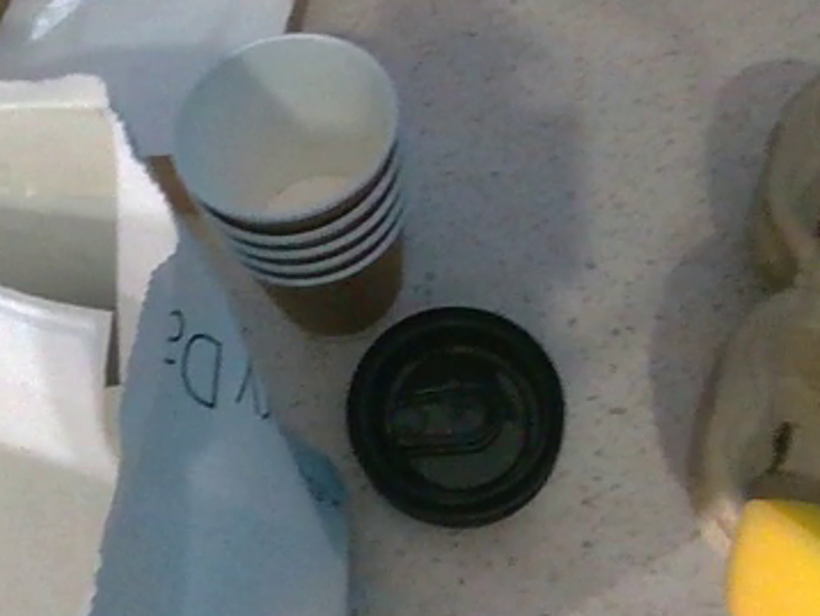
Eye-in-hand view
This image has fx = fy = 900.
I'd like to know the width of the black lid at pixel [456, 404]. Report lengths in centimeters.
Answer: about 8.7 cm
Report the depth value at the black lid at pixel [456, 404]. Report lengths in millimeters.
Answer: about 387 mm
